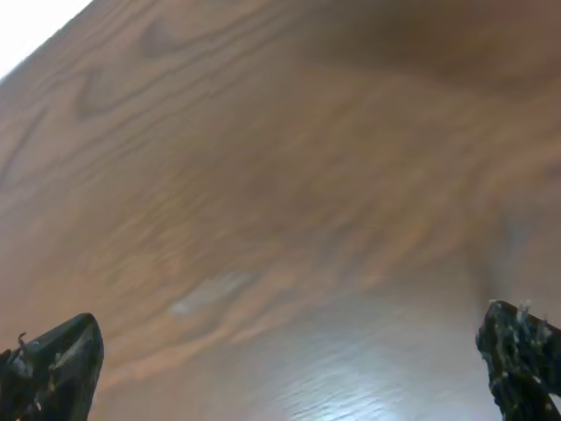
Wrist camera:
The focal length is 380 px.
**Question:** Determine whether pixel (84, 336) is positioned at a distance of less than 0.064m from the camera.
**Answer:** no

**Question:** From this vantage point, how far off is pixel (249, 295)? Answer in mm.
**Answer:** Roughly 307mm from the viewpoint.

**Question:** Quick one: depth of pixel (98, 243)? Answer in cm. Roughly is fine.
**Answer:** I'd estimate 36cm.

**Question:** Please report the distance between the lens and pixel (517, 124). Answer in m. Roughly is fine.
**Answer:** Roughly 0.25m from the viewpoint.

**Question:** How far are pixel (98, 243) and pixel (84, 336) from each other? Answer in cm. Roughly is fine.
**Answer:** I get 30cm.

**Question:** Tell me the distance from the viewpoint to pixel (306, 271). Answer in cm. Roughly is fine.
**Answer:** It's roughly 29cm from the lens.

